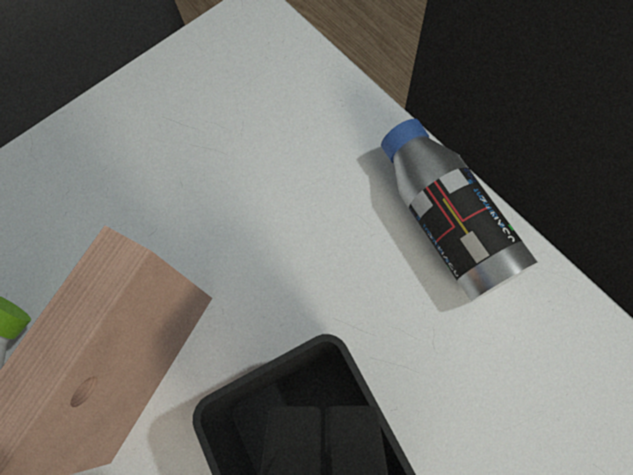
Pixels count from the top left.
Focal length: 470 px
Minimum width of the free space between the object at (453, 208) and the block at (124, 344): 14.0 cm
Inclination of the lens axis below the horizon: 70 degrees
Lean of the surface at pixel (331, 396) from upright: 90 degrees
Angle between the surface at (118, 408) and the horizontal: 90 degrees
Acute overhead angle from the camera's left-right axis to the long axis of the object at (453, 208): 62 degrees
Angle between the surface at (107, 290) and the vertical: 90 degrees
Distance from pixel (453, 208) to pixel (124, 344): 19.3 cm
